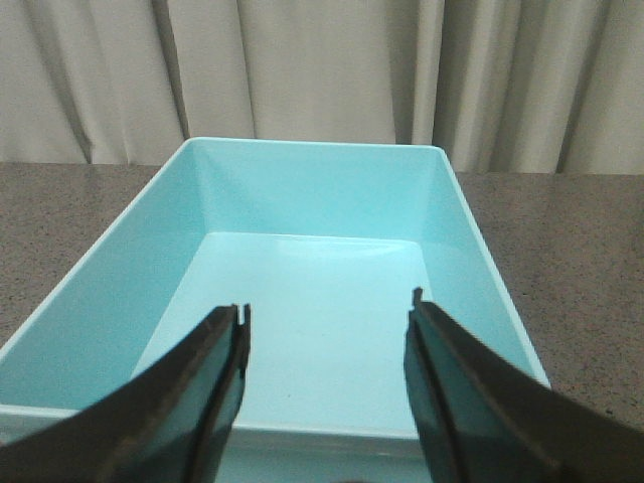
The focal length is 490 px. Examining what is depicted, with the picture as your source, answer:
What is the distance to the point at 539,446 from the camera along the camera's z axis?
6.2 cm

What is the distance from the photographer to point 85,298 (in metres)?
0.28

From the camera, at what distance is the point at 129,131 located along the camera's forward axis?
0.64 m

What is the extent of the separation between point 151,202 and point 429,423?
31.6 cm

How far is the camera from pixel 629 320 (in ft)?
1.33

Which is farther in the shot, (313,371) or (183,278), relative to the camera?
(183,278)

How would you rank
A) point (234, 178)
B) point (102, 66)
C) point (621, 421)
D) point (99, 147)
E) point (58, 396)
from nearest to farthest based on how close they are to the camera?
1. point (58, 396)
2. point (621, 421)
3. point (234, 178)
4. point (102, 66)
5. point (99, 147)

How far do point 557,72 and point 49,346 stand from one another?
614 mm

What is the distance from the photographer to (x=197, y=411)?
0.09m

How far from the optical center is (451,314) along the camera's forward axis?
35.4 cm

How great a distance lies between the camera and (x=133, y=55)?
58.8 centimetres

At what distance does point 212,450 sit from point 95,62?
0.62 meters

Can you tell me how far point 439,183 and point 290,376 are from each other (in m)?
0.21

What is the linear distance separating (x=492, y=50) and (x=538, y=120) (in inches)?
4.50

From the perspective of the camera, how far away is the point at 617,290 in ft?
1.44

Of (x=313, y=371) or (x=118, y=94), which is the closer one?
(x=313, y=371)

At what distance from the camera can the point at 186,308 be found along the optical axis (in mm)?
403

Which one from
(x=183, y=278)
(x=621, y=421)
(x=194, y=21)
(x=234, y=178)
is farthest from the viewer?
(x=194, y=21)

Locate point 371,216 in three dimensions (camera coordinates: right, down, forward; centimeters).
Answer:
(4.9, -0.2, 48.8)

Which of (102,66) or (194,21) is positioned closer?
(194,21)

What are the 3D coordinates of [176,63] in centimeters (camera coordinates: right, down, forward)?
(-17.9, -19.0, 60.6)

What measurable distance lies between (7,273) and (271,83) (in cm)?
35.6

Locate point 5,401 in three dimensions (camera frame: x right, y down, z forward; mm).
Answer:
(-138, 80, 217)
